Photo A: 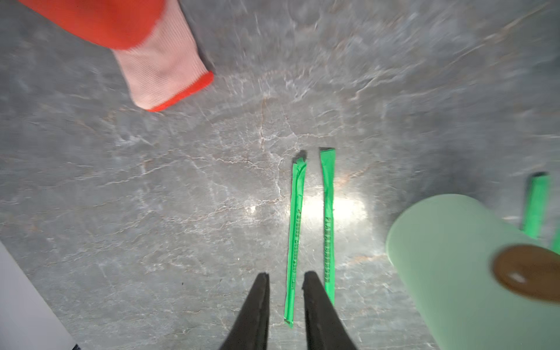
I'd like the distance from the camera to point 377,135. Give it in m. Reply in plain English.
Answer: In this image, the depth of point 377,135 is roughly 0.175 metres.
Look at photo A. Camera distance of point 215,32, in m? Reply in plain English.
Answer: The camera's distance to point 215,32 comes out to 0.151 metres.
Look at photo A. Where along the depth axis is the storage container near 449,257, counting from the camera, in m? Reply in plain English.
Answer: The range from the camera to the storage container near 449,257 is 0.148 metres.
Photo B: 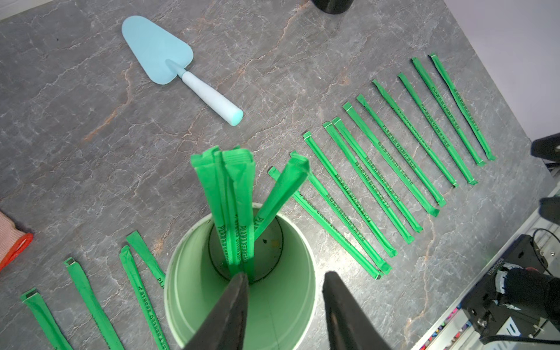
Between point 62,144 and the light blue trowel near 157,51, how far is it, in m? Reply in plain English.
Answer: Point 62,144 lies at a distance from the light blue trowel near 157,51 of about 0.173 metres.
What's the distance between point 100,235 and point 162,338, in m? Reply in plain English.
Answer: The segment joining point 100,235 and point 162,338 has a length of 0.147 metres.
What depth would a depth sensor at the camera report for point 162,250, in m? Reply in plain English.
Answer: From the viewpoint of this photo, point 162,250 is 0.267 metres away.
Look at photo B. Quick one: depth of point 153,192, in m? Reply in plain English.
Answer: Point 153,192 has a depth from the camera of 0.274 metres.
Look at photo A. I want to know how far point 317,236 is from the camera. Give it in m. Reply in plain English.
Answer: From where the picture was taken, point 317,236 is about 0.220 metres away.
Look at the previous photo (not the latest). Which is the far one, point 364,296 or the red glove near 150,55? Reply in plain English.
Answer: Comparing the red glove near 150,55 and point 364,296, the more distant object is point 364,296.
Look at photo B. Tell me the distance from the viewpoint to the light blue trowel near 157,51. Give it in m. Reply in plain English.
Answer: Along the camera's viewing axis, the light blue trowel near 157,51 is 0.286 metres out.
